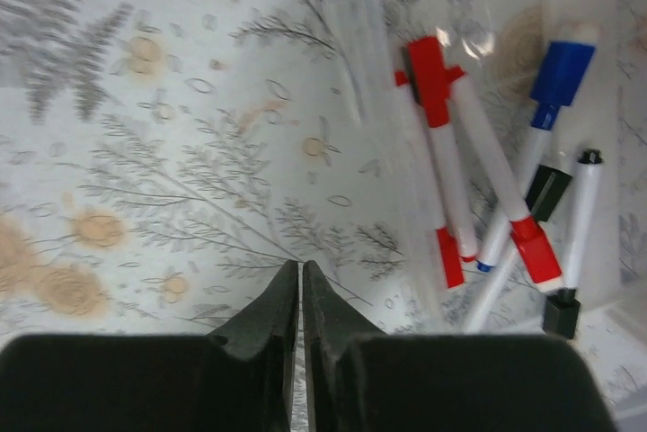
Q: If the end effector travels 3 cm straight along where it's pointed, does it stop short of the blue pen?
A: yes
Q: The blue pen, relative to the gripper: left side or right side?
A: right
